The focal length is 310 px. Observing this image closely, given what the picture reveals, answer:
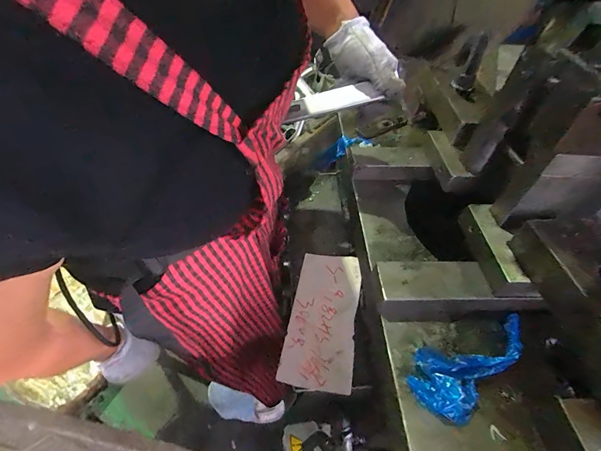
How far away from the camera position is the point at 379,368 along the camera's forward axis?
35.7cm

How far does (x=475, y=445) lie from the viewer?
0.915ft

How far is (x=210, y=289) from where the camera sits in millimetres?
352

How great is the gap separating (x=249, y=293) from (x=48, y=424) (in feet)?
0.755

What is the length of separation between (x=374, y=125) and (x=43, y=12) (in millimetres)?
551

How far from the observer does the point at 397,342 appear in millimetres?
334

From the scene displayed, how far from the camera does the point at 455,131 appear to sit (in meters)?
0.484

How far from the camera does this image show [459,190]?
1.500 ft

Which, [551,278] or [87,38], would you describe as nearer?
[87,38]

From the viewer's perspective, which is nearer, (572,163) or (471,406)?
(471,406)

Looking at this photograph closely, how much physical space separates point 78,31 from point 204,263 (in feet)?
0.825

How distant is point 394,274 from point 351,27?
0.292m

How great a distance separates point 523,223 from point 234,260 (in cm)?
32.9

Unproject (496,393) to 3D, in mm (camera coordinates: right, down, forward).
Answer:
(193, 166, 307)

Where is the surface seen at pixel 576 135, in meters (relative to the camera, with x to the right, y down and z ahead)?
(0.300, -0.098, 0.339)

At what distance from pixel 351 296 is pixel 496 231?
8.27 inches

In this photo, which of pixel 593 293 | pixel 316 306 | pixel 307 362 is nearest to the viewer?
pixel 593 293

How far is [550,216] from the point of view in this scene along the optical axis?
347mm

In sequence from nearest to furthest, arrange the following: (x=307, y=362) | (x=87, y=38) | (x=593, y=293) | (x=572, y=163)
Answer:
(x=87, y=38) → (x=593, y=293) → (x=572, y=163) → (x=307, y=362)

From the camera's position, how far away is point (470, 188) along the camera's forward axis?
43.9cm

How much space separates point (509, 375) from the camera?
31.9 centimetres

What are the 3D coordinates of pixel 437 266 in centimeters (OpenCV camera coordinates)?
(16.2, 4.8, 36.7)

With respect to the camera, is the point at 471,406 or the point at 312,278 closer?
the point at 471,406
